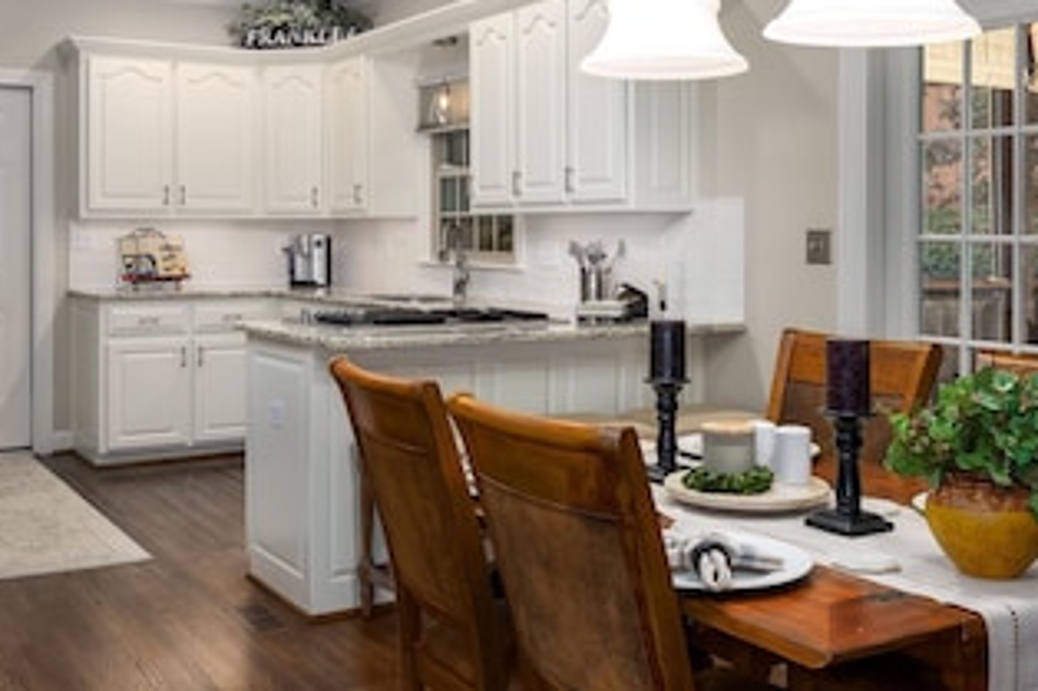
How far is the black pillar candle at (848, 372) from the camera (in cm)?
213.1
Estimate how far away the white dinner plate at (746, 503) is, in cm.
229.5
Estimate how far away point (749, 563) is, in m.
1.887
